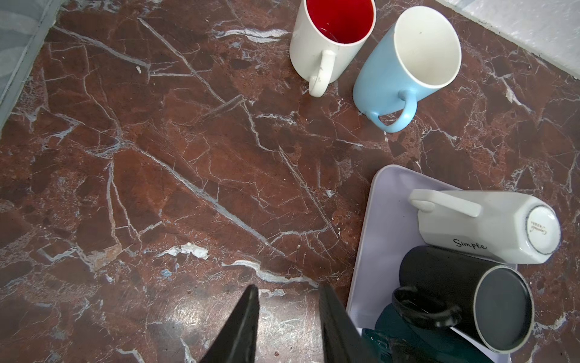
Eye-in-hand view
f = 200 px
With a tolerance of 5cm, is the gripper pointed at the handle near x=319, y=81?
Answer:
No.
Along the gripper's forward direction, how far do the fingertips have left to the white mug near x=500, y=226 (cm)? Number only.
Answer:
10.1
how far sideways is the white mug near x=500, y=226 from the tool tip
Answer in cm. Number only. Use signs: + is right.
Answer:
21.6
Operator question: how far should I jog the arm left/right and up/down to center on the light blue mug near x=414, y=62 (cm)? Number only. Count right and up as positive.
Answer:
(16.2, 9.7)
